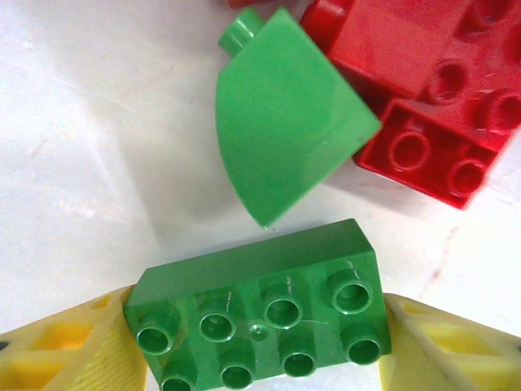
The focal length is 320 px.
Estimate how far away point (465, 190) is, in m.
0.076
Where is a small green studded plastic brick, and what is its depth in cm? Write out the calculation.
Location: (290, 305)
Edge pixels: (139, 345), (380, 286)
Size in pixels = √((380 - 139)² + (345 - 286)²) = 248 px
Physical size ≈ 6.1 cm
Distance from the camera = focal length × physical size / size in pixels = 320 × 6.1 / 248 = 7.9 cm
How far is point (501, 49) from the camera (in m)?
0.067
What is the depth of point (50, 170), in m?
0.094
